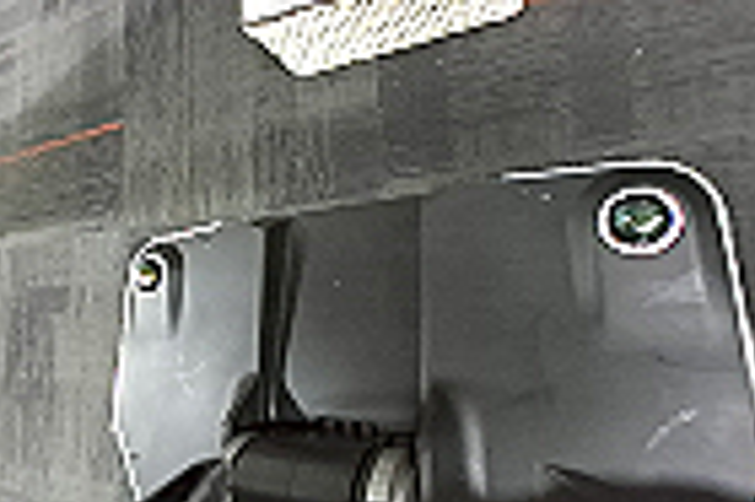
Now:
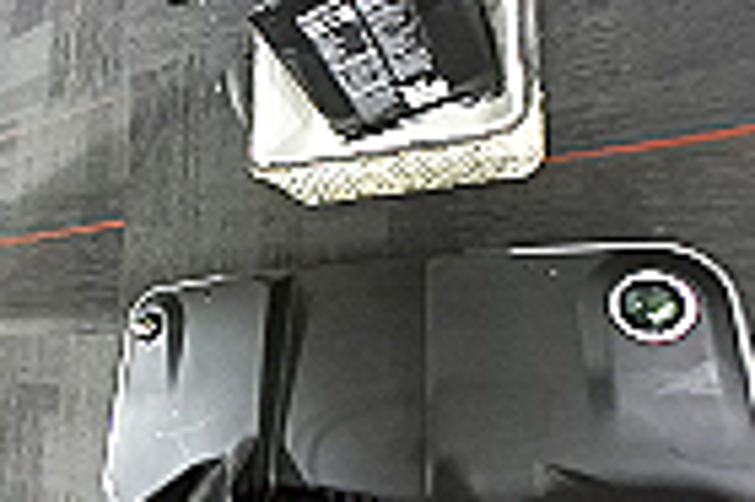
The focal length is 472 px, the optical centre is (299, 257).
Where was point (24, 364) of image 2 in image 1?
[31, 272]
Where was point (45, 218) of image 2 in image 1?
[45, 131]
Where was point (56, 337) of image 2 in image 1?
[62, 241]
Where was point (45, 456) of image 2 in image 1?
[56, 352]
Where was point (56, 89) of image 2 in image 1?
[51, 2]
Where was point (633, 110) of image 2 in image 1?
out of view
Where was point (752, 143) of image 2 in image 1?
out of view
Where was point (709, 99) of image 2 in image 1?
out of view
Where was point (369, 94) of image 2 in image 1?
out of view
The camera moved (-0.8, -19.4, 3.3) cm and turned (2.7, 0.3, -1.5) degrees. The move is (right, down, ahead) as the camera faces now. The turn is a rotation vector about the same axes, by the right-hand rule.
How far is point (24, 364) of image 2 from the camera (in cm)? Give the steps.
Same point in image 1: (31, 272)
Lens distortion: small
With the camera's turn undone = (31, 272) rotated by (-2.7, -0.3, 1.5) degrees = (27, 287)
Shift in y = 287 - 364 = -77 px
Pixels from centre = 287 - 257 = 30 px
Depth = (focal length * move down - pixels from centre * move ahead) / shift = (472 * (-19.4) - 30 * 3.3) / (-77) = (-9156.8 - 99) / (-77) = -9255.8 / (-77) = 120.2 cm
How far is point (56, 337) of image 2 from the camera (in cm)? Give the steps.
Same point in image 1: (62, 241)
Lens distortion: small
With the camera's turn undone = (62, 241) rotated by (-2.7, -0.3, 1.5) degrees = (59, 257)
Shift in y = 257 - 337 = -80 px
Pixels from centre = 257 - 257 = 0 px
Depth = (focal length * move down - pixels from centre * move ahead) / shift = (472 * (-19.4) - 0 * 3.3) / (-80) = (-9156.8 - 0) / (-80) = -9156.8 / (-80) = 114.5 cm
